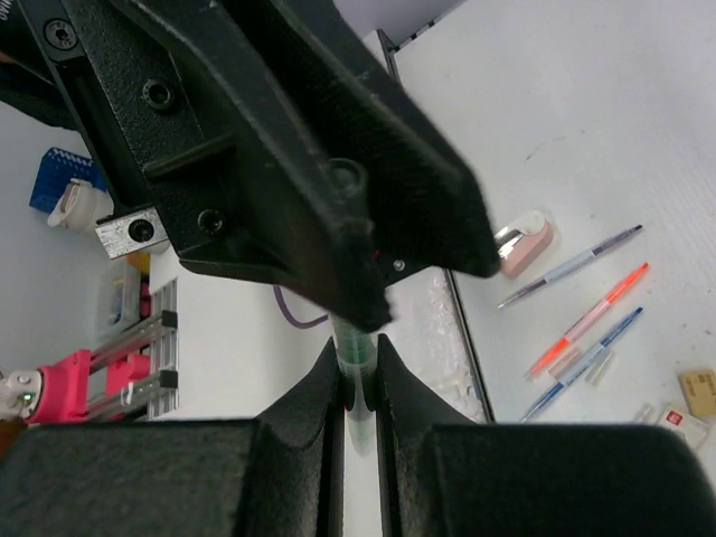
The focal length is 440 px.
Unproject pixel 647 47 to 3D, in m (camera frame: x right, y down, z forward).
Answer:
(0.271, -0.220, 0.420)

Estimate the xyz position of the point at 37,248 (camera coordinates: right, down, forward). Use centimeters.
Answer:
(-161.5, -12.9, 213.2)

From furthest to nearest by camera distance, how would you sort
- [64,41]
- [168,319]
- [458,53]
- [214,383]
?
[168,319] → [214,383] → [458,53] → [64,41]

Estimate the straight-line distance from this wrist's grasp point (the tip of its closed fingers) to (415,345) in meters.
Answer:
0.344

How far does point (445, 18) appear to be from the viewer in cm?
58.6

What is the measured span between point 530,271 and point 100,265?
249.2 centimetres

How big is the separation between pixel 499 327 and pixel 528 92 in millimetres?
263

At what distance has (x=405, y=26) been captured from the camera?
650mm

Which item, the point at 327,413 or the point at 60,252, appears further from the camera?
the point at 60,252

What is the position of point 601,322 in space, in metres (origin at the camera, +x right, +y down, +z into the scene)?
(0.206, 0.042, 0.385)

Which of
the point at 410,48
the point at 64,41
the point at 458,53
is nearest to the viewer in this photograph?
the point at 64,41

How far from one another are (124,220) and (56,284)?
2.533 m

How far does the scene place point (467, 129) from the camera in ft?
1.710

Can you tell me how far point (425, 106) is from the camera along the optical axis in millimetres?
568

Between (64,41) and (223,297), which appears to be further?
(223,297)

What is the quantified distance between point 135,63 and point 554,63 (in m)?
0.496

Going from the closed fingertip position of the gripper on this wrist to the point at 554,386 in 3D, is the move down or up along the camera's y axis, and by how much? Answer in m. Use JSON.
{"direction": "down", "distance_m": 0.082}

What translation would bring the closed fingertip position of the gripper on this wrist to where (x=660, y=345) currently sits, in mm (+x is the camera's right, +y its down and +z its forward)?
(241, 39, 205)

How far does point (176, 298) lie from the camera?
80.4 cm

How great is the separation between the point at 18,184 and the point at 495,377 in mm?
2550

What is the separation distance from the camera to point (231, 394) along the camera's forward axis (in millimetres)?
647

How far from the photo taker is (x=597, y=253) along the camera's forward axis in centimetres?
39.8

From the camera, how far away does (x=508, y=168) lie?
476 mm

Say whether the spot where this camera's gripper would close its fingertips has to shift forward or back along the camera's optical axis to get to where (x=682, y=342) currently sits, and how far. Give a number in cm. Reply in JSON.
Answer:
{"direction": "forward", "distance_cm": 19.7}

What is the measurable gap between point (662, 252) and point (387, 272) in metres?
0.276

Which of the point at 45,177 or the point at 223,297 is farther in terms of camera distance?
the point at 45,177

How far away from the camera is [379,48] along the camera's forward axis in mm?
633
